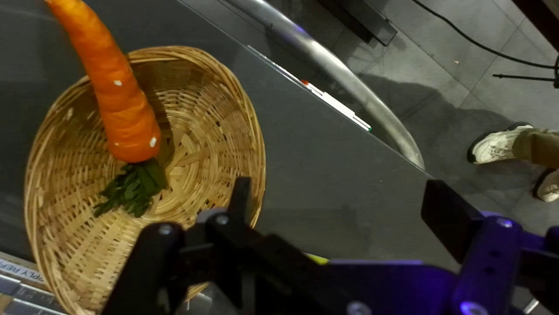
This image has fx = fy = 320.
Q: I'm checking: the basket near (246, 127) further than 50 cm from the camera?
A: No
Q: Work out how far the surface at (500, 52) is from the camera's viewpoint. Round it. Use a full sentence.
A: The distance between the camera and the surface at (500, 52) comes out to 143 cm.
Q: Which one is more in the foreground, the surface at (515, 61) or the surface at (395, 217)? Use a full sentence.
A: In the depth comparison of the surface at (515, 61) and the surface at (395, 217), the closer one is the surface at (395, 217).
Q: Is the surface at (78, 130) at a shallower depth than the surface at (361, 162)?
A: Yes
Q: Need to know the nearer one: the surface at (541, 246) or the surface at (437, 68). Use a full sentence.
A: Of the two, the surface at (541, 246) and the surface at (437, 68), the one nearest the camera is the surface at (541, 246).
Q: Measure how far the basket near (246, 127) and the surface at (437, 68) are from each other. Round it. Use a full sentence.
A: The vector from the basket near (246, 127) to the surface at (437, 68) has a length of 141 cm.
